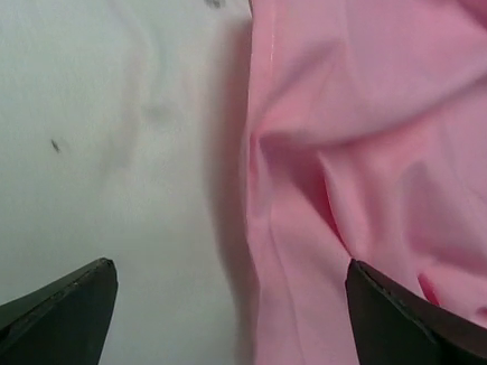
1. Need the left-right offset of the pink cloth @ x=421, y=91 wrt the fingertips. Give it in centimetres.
10.3 centimetres to the right
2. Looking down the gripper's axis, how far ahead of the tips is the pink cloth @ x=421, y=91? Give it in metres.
0.131 metres
